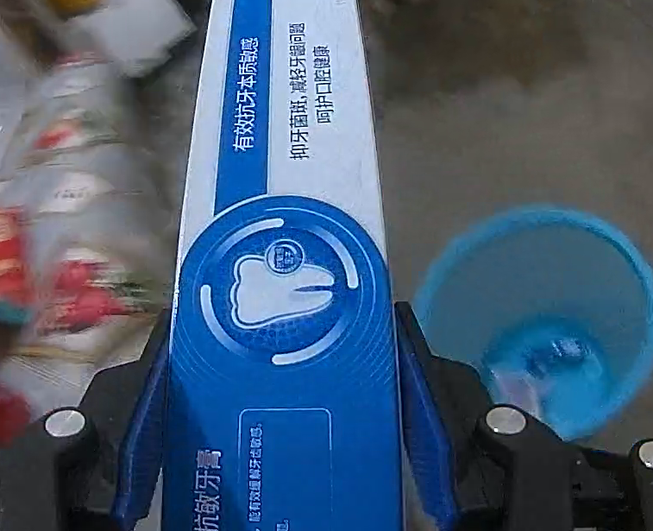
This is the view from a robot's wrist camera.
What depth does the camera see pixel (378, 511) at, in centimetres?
Roughly 8.8 cm from the viewpoint.
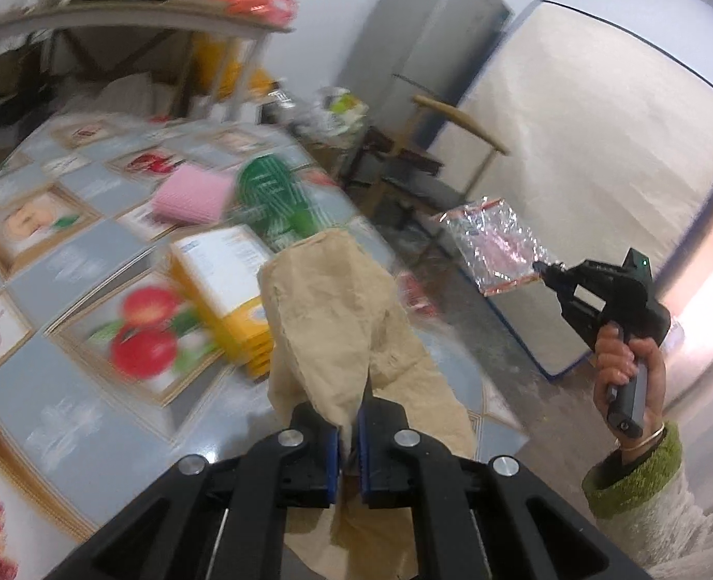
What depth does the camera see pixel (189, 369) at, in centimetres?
Roughly 19.0 cm from the viewpoint.
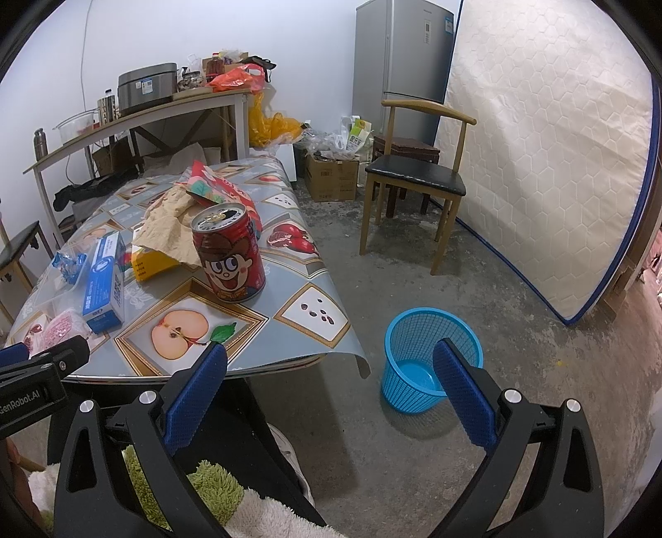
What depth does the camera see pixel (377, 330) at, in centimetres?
Roughly 83.9 cm from the viewpoint.
